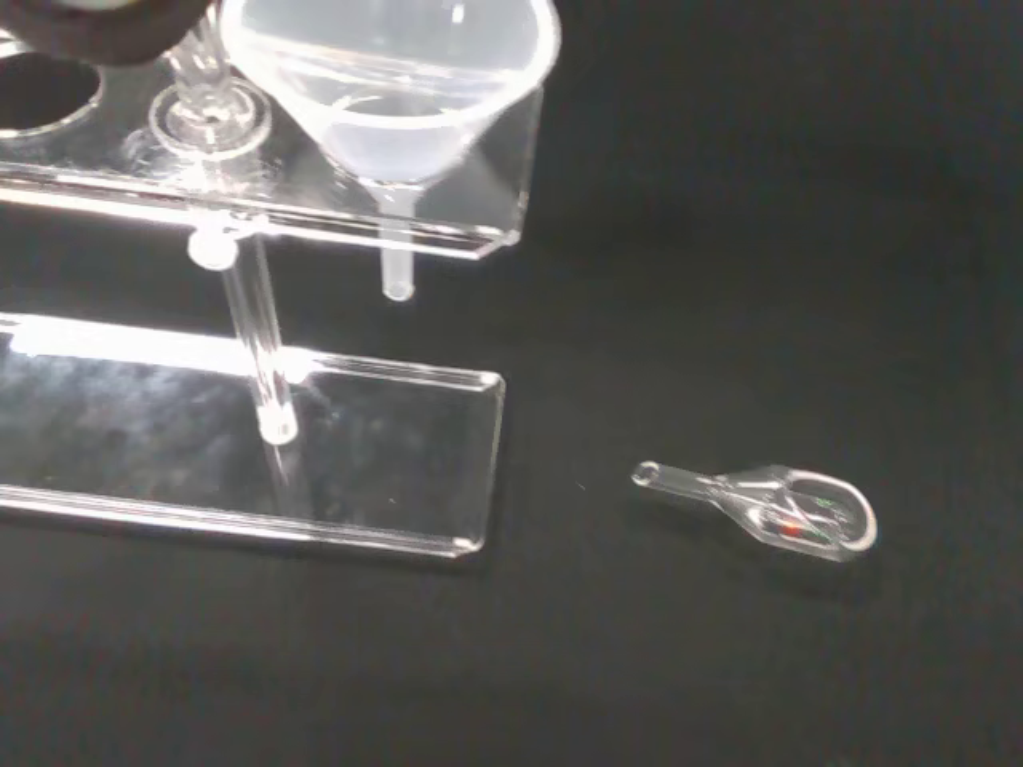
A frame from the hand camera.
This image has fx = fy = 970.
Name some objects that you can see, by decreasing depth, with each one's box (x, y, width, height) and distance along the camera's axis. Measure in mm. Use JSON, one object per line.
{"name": "clear acrylic rack", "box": [0, 10, 542, 548], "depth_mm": 452}
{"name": "small clear glass funnel", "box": [633, 462, 245, 100], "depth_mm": 438}
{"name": "white plastic funnel", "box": [222, 0, 337, 201], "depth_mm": 313}

